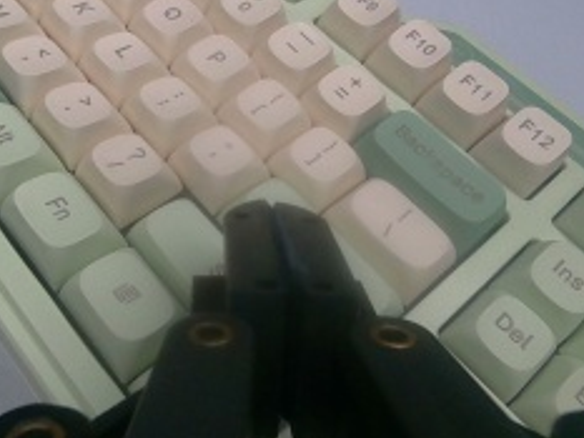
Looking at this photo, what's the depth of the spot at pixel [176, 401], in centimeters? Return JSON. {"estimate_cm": 5.9}
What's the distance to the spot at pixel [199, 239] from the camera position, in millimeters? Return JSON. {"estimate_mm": 105}
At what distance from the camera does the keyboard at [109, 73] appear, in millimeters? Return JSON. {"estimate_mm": 128}
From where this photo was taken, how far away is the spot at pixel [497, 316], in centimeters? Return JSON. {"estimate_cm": 11.6}
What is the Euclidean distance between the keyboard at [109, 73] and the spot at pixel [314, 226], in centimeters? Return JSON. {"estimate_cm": 6.9}
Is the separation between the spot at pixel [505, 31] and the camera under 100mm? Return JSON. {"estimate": false}
